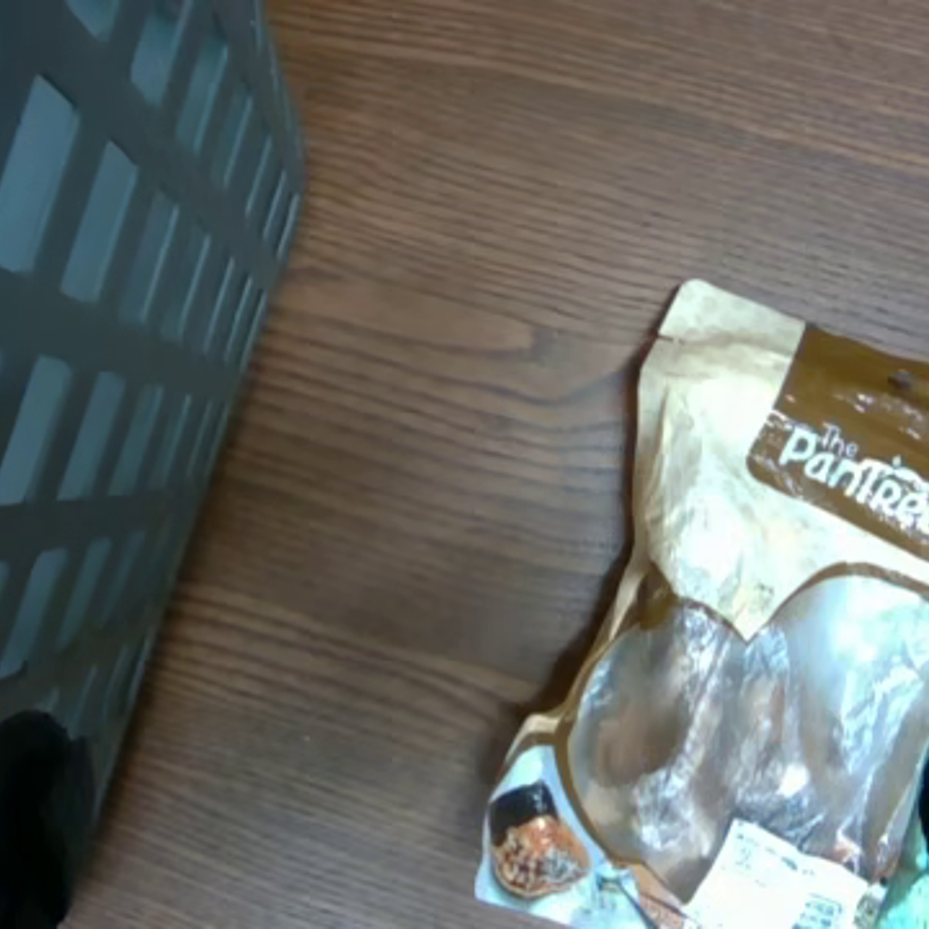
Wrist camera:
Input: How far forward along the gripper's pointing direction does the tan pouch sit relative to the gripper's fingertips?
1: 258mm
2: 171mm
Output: 2: 171mm
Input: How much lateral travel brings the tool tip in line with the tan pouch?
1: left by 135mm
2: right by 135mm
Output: 2: right by 135mm
